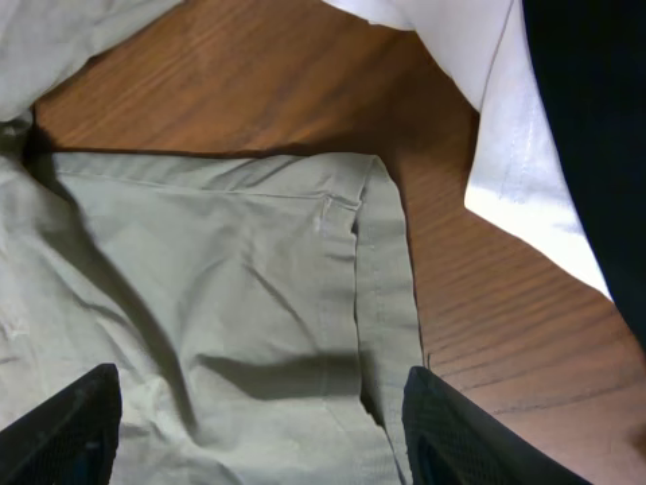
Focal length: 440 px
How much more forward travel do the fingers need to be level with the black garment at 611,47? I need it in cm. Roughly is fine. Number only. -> 10
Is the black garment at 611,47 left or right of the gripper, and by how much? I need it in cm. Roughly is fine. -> 12 to the right
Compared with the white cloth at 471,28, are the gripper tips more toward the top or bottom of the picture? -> bottom
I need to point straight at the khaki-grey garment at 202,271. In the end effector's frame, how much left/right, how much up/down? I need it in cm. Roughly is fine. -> 4 to the left and 6 down
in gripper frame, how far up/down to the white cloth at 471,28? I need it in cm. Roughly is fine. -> 8 up
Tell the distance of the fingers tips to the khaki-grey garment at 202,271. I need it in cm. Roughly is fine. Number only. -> 17
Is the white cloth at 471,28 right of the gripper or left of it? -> right
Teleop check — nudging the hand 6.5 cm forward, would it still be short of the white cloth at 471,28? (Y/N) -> Y
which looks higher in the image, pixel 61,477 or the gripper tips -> the gripper tips
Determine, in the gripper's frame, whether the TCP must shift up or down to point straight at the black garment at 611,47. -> up
